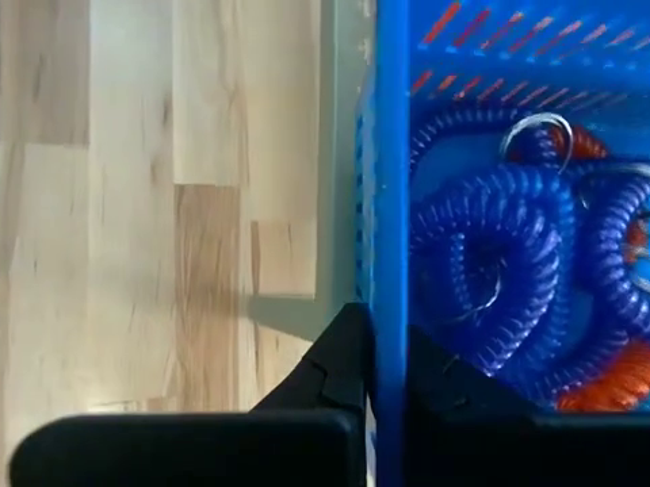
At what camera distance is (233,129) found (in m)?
0.269

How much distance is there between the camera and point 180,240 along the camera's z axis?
0.250 m

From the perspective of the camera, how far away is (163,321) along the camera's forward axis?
0.241m

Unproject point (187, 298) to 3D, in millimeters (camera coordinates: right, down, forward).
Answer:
(-77, 31, 247)

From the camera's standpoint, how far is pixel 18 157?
0.743ft

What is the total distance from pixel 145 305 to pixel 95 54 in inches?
5.67

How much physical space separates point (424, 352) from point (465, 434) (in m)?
0.027

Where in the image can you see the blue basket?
(540,81)

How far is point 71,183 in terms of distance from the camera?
23.4cm

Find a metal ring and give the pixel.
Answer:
(539, 135)

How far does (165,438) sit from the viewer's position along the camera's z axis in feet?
0.113

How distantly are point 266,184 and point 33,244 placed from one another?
0.420ft

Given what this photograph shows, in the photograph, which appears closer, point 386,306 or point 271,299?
point 386,306

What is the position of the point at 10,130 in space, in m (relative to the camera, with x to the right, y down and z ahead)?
(-0.164, -0.059, 0.227)

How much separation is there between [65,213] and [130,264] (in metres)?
0.042

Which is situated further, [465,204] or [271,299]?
[271,299]

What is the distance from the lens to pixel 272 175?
0.274m

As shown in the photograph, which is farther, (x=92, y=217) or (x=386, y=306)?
(x=92, y=217)

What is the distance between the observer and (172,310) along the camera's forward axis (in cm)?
24.4
